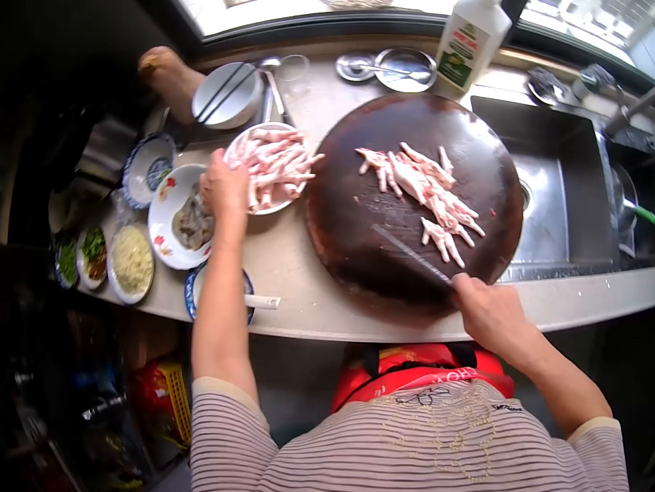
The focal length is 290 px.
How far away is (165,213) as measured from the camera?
51.3cm

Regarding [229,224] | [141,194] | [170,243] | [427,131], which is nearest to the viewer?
[229,224]

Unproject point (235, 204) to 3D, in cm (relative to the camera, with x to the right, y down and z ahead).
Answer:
(-12.4, -5.4, 36.6)

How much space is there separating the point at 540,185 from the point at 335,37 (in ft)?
2.101

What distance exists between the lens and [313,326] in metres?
0.488

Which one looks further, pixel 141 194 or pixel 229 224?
pixel 141 194

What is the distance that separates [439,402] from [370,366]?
0.192 metres

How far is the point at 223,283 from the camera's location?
32.7cm

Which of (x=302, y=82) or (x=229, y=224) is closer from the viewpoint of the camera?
(x=229, y=224)

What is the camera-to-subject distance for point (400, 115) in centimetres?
45.2

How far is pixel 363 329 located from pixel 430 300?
0.122 metres

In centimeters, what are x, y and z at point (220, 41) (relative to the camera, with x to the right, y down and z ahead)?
(-26.0, -45.4, 49.3)

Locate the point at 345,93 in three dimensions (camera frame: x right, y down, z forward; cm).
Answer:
(2.9, -29.1, 49.2)

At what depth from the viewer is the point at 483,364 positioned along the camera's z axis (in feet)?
1.192

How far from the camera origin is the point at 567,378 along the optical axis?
0.704 ft

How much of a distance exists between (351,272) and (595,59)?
73.7 cm

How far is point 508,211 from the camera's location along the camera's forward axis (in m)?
0.414

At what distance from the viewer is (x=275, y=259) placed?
51.2 centimetres

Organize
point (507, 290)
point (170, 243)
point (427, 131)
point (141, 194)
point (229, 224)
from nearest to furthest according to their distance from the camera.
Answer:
point (507, 290) → point (229, 224) → point (427, 131) → point (170, 243) → point (141, 194)

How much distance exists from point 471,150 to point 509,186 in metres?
0.095

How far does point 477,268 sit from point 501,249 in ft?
0.176

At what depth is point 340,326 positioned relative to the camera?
477 millimetres
